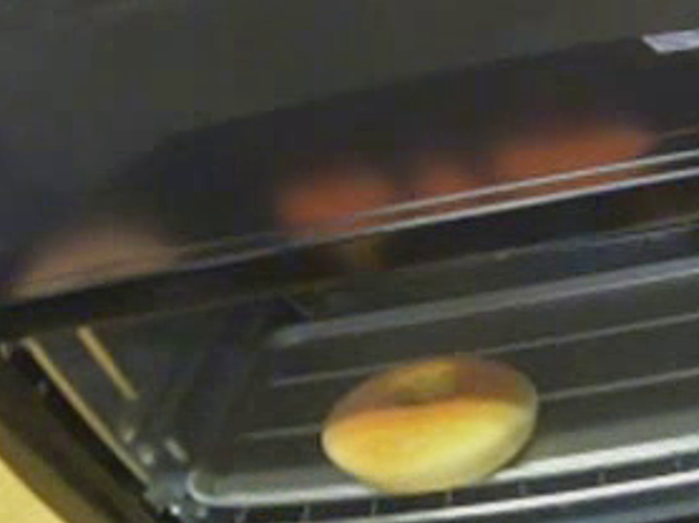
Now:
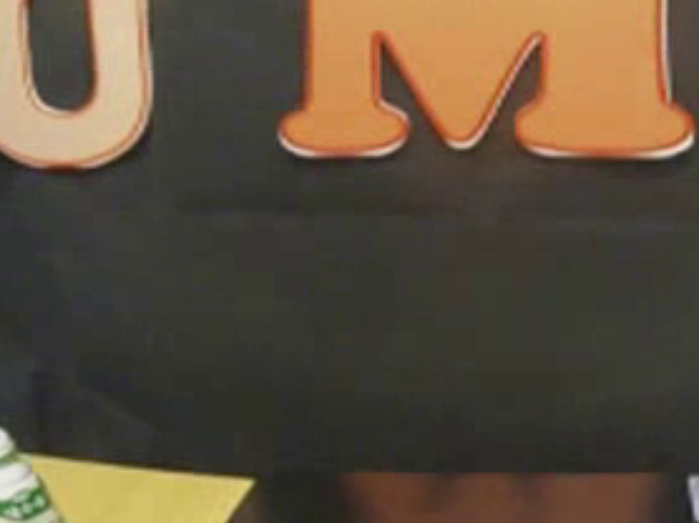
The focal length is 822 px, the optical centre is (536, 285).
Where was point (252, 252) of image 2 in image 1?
[150, 43]
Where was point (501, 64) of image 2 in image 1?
out of view
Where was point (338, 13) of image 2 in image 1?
out of view
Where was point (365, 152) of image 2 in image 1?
out of view
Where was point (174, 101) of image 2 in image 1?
out of view
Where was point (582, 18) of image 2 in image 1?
out of view
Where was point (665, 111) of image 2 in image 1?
out of view
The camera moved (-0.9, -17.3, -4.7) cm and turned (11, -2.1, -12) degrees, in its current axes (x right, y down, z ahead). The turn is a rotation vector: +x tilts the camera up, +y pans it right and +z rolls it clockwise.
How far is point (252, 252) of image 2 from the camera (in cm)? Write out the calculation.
Same point in image 1: (150, 43)
Lens distortion: too large to triangulate
Estimated depth ≈ 86.7 cm
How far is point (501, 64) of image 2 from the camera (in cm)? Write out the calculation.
Same point in image 1: out of view, so can't triangulate
Estimated depth ≈ 77.1 cm
